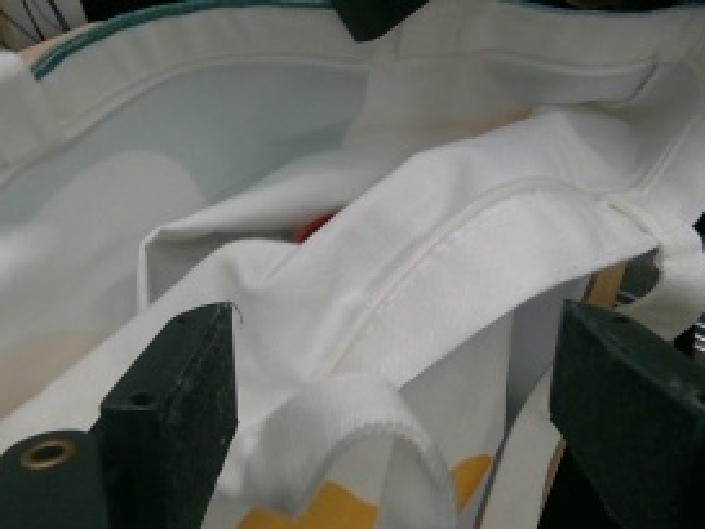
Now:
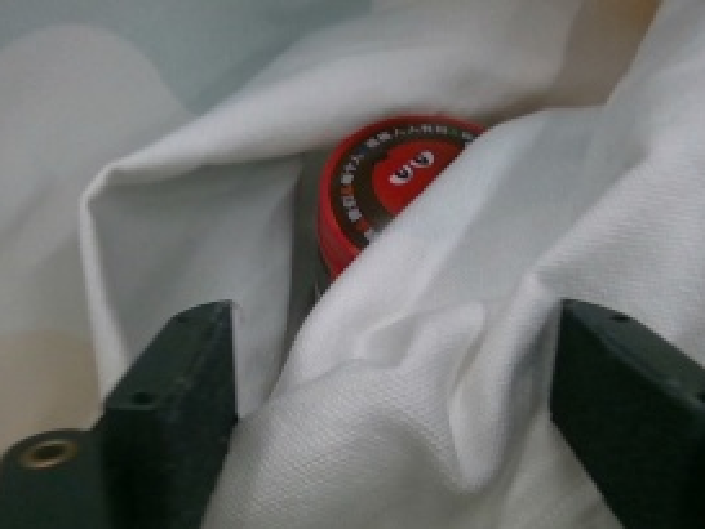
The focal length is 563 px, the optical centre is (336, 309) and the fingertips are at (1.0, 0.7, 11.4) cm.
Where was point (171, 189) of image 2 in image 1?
[194, 247]
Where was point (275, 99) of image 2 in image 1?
[263, 194]
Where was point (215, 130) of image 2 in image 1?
[225, 210]
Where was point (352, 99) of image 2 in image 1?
[312, 197]
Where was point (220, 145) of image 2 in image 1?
[227, 219]
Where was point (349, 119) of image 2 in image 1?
[310, 211]
